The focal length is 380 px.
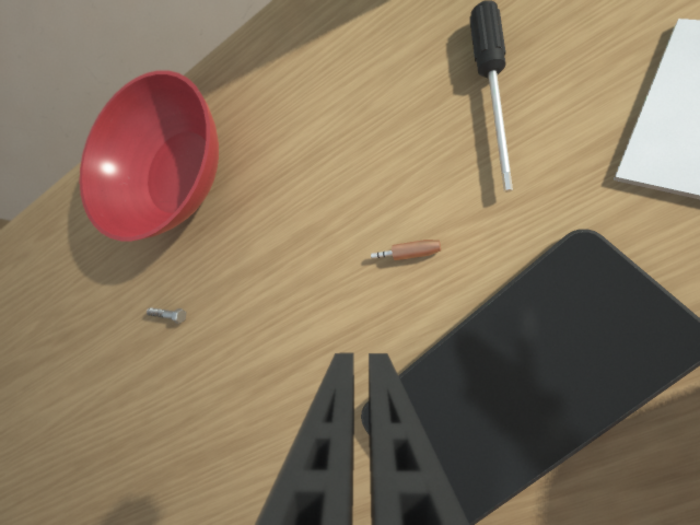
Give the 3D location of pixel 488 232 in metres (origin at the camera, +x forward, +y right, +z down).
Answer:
(0.208, 0.076, -0.016)

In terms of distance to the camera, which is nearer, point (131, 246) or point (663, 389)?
point (663, 389)

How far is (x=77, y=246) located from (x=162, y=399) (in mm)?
167

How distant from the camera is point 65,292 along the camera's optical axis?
33.4 cm

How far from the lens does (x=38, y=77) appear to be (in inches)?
21.38

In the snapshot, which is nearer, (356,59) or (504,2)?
(504,2)

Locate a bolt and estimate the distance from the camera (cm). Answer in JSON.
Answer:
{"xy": [175, 315], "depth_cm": 27.1}

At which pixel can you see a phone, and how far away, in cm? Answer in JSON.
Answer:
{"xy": [547, 369], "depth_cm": 18.1}

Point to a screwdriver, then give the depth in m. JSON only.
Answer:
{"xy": [490, 69], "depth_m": 0.209}

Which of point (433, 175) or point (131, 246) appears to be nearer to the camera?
point (433, 175)

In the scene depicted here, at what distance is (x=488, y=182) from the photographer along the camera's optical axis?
0.212 meters

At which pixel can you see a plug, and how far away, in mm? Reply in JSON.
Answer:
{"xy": [410, 249], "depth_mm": 214}

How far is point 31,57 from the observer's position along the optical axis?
0.517 metres

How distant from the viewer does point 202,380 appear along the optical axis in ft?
0.871

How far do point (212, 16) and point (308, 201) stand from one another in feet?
1.593

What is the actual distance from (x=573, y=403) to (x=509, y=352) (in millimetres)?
34

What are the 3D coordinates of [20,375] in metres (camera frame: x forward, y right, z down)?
(0.341, -0.295, 0.101)

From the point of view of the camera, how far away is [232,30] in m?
0.598

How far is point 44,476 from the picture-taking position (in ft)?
1.020

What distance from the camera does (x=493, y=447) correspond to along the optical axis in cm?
18.5

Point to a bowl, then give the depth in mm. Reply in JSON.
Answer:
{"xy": [149, 158], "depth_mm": 310}

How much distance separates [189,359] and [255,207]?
0.118m
